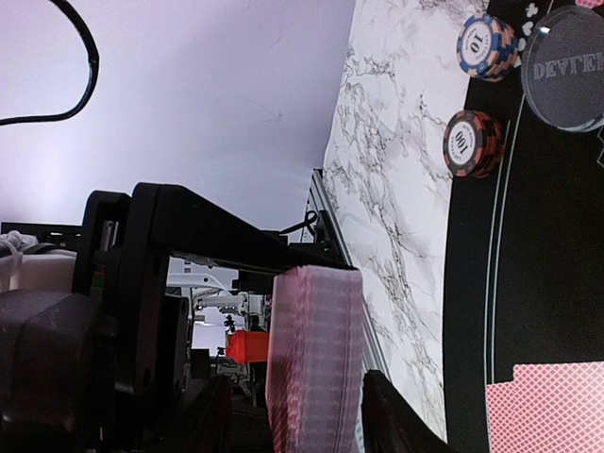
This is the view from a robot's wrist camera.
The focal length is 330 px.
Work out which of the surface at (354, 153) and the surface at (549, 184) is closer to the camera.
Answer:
The nearer one is the surface at (549, 184).
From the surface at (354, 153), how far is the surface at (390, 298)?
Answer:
roughly 0.200 meters
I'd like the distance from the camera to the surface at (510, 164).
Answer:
It's roughly 0.151 meters from the lens.
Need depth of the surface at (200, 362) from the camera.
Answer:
The depth is 3.138 meters.
